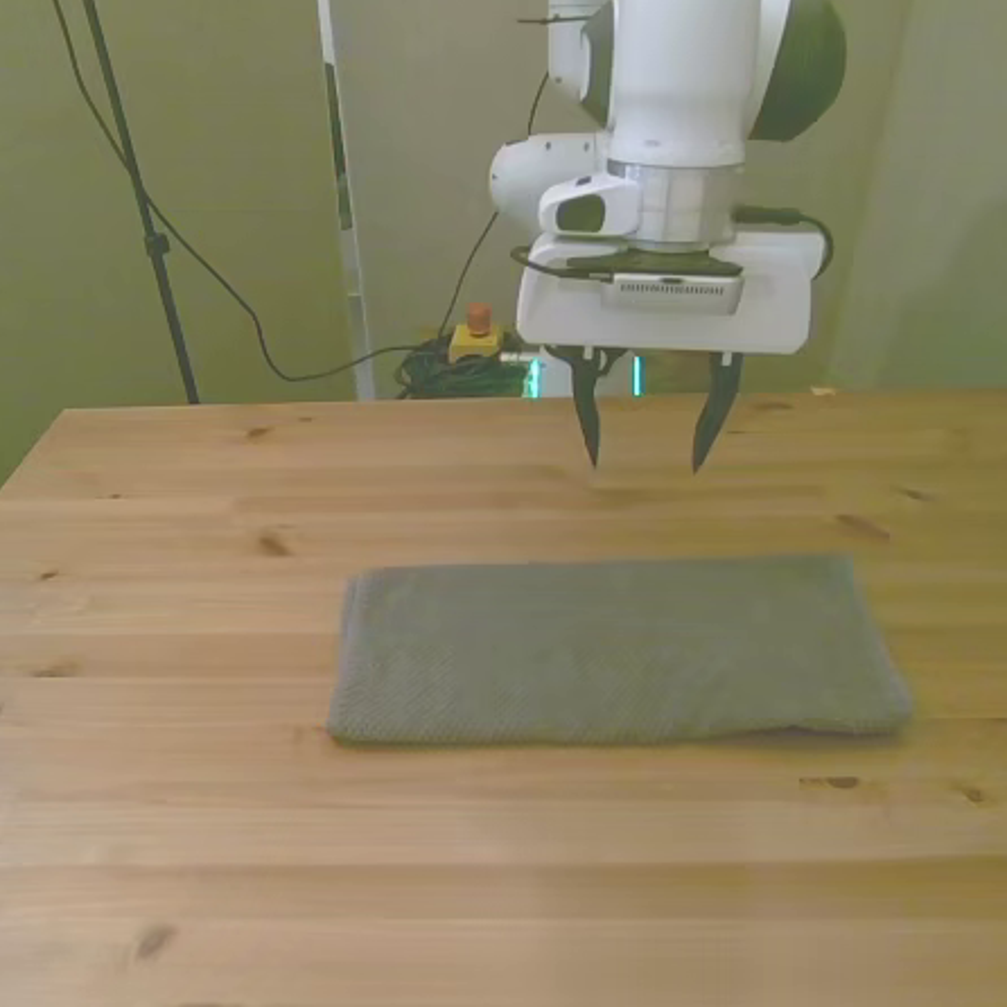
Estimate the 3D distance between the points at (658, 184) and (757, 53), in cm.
9.2
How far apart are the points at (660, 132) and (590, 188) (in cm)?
6.3
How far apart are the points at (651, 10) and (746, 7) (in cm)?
5.3
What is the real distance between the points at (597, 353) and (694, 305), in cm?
7.4
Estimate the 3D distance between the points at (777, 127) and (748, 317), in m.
0.140
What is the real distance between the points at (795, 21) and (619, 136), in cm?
14.9
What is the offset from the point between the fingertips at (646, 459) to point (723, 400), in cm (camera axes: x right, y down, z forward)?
4.6, -4.2, -4.0
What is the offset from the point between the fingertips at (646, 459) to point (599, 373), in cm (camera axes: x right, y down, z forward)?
-4.2, -6.1, -3.6
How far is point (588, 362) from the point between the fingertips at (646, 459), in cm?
9.4
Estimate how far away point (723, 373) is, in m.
0.624
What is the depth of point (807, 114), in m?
0.605
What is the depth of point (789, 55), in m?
0.585
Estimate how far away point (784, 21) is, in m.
0.585
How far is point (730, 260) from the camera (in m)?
0.582
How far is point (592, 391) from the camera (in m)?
0.644
